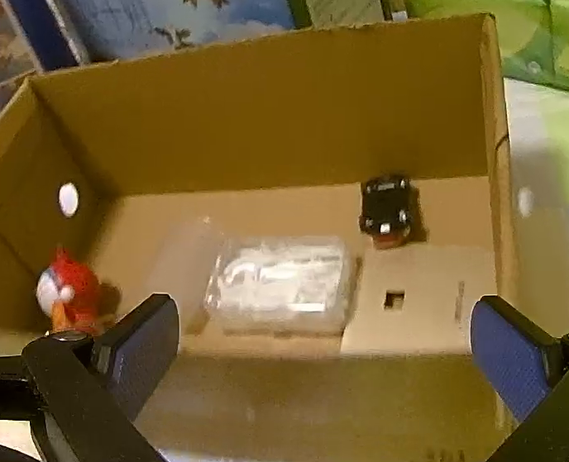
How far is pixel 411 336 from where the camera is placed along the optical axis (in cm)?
33.2

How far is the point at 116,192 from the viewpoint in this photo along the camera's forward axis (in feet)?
1.63

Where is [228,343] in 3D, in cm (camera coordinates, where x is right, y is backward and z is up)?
(-3.4, -37.4, -6.9)

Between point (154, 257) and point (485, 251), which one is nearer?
point (485, 251)

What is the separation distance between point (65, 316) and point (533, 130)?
0.34 meters

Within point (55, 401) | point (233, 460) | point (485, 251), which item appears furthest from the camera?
point (485, 251)

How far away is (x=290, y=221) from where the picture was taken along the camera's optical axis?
1.409ft

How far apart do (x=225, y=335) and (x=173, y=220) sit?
4.85 inches

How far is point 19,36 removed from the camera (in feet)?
1.41

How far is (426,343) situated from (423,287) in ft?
0.13

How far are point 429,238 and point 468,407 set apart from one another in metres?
0.18

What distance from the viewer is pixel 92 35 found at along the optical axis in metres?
0.51

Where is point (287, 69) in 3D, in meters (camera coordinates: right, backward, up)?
(0.001, -0.365, 0.097)

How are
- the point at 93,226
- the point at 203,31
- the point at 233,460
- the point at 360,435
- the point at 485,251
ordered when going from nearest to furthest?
1. the point at 360,435
2. the point at 233,460
3. the point at 485,251
4. the point at 203,31
5. the point at 93,226

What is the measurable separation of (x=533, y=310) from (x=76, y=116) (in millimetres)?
338

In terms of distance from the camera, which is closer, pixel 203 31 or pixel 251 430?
pixel 251 430

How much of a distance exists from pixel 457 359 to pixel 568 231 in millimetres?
208

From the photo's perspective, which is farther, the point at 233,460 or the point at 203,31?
the point at 203,31

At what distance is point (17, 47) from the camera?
1.434 ft

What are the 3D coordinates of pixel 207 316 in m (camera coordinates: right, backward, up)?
(-0.048, -0.388, -0.054)

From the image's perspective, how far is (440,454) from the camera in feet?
0.85

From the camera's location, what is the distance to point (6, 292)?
0.40 metres

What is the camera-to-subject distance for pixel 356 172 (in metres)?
0.42
